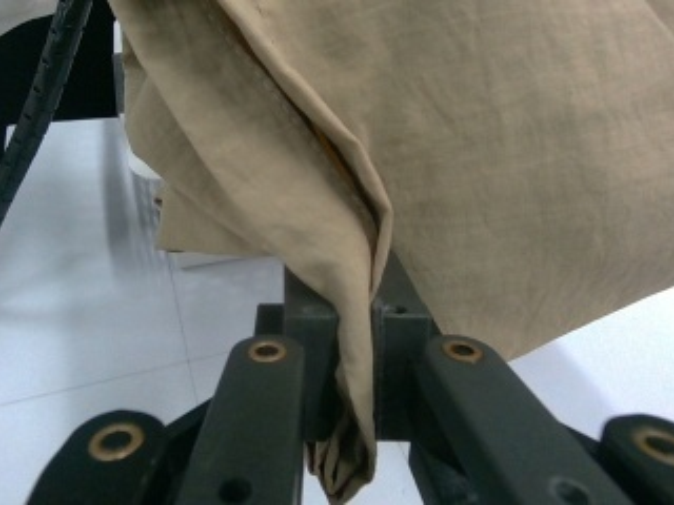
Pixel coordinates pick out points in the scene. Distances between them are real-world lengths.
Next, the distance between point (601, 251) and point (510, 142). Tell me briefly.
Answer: It comes to 0.045m.
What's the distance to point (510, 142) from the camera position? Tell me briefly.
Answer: 0.135m.
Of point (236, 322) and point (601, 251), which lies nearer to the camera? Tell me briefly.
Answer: The closer one is point (601, 251).
